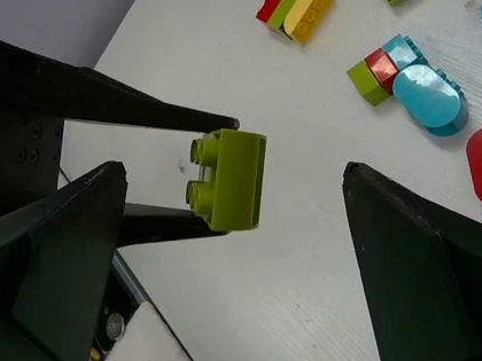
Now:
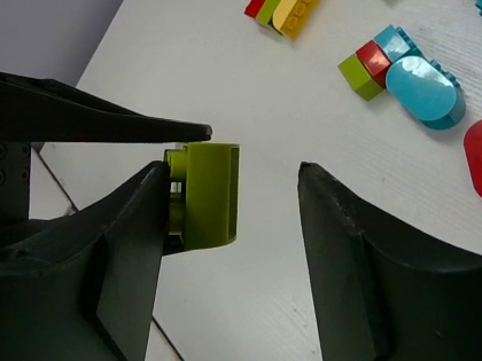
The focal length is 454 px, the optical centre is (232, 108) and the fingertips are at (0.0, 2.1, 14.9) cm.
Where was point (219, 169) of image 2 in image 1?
[248, 158]
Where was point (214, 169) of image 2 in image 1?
[243, 157]
